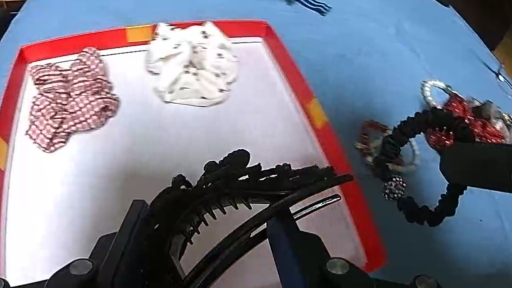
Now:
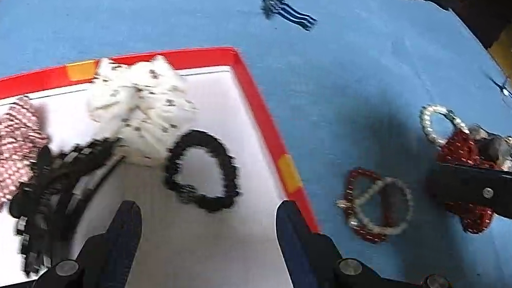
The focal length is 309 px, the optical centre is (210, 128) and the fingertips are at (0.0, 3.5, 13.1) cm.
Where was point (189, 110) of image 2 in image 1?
[235, 62]
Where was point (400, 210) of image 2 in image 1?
[408, 156]
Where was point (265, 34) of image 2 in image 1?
[287, 16]
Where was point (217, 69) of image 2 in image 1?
[251, 40]
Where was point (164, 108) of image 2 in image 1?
[216, 60]
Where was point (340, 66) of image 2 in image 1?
[351, 44]
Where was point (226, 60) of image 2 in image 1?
[259, 32]
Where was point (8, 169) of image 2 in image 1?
[80, 102]
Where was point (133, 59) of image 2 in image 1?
[185, 24]
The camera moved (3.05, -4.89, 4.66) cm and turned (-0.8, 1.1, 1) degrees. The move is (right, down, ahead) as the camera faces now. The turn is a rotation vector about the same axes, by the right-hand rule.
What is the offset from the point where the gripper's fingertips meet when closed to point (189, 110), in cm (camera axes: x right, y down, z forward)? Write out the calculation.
Same point in image 1: (235, 62)
Lens distortion: small
Corrected for the turn = (235, 62) rotated by (0.8, -1.1, -1) degrees = (228, 57)
Shift in y = 57 - 110 = -53 px
Pixels from centre = 57 - 128 = -71 px
Depth = (focal length * move down - pixels from centre * move ahead) / shift = (309 * (-4.89) - (-71) * 4.66) / (-53) = (-1511.01 - (-330.86)) / (-53) = -1180.15 / (-53) = 22.3 cm
Right of the camera = (x - centre x) * depth / focal length = (189 - 210) * 22.3 / 309 = -1.5 cm
Down from the camera = (y - centre y) * depth / focal length = (110 - 128) * 22.3 / 309 = -1.3 cm
Offset = (right, down, depth) - fingertips = (-1.5, -1.3, 22.3) - (0.0, 3.5, 13.1) = (-1.5, -4.8, 9.2) cm
Between the fingers? no
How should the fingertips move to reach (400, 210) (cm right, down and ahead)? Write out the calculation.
Same point in image 1: (408, 156)
Lens distortion: too large to triangulate
Depth ≈ 22.1 cm
Right of the camera ≈ 16.3 cm
Down from the camera ≈ 7.0 cm
Offset = (right, down, depth) - fingertips = (16.3, 7.0, 22.1) - (0.0, 3.5, 13.1) = (16.3, 3.5, 9.0) cm
Between the fingers? no
